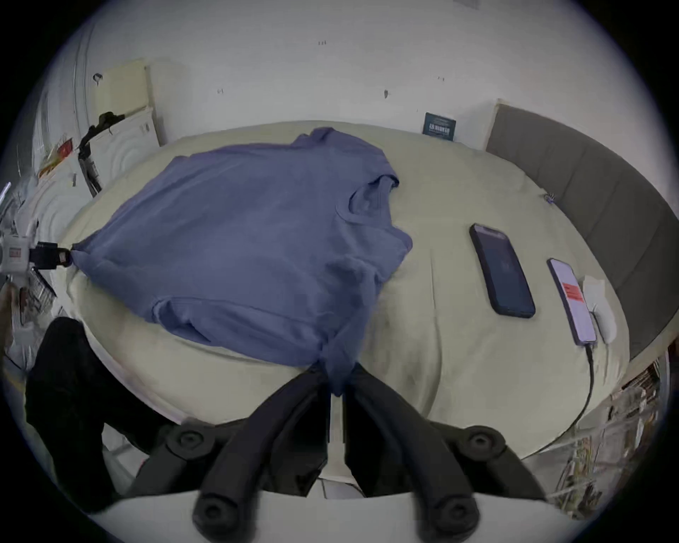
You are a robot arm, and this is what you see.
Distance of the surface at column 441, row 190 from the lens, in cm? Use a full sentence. The surface at column 441, row 190 has a depth from the camera of 32.7cm.
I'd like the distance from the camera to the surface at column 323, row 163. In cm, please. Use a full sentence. The surface at column 323, row 163 is at a depth of 34.5cm.
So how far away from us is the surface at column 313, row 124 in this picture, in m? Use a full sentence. From where the picture was taken, the surface at column 313, row 124 is about 0.755m away.
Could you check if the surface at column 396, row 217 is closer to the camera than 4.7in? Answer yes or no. no
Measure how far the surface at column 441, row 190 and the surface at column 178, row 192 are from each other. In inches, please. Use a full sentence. A string stretched from the surface at column 441, row 190 to the surface at column 178, row 192 would measure 20.2in.
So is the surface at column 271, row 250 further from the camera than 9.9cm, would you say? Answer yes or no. yes
